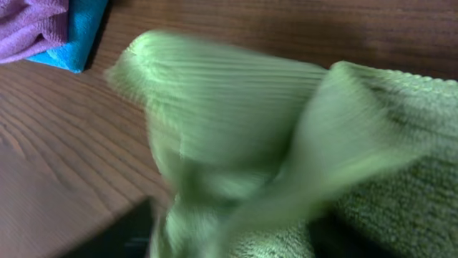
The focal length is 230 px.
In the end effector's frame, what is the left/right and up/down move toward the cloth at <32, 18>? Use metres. Move 0.150 metres to the left and 0.074 metres up.
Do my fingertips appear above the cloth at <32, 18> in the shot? No.
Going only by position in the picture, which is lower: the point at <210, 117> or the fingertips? The fingertips are lower in the picture.
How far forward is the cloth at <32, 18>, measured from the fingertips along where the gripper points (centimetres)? About 12.3 centimetres.
